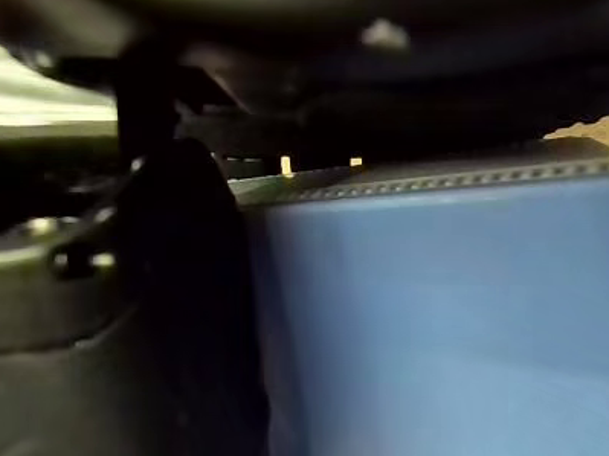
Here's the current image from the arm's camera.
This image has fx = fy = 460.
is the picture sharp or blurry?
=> blurry
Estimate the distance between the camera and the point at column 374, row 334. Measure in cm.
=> The scene depth at the point at column 374, row 334 is 6.8 cm.
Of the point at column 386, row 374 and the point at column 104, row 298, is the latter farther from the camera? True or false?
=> False.
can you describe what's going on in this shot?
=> it's a very close, murky view with dark, blurry shapes along the top and left side. a smooth light blue surface with a bumpy, ridged strip along its top edge takes up much of the right. a brighter patch shows at the upper left, and there's a bit of tan at the far right.
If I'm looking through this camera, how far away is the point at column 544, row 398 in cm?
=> Judging by eye, the point at column 544, row 398 is 5.9 cm from the camera.
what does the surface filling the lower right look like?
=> smooth, plain and light blue
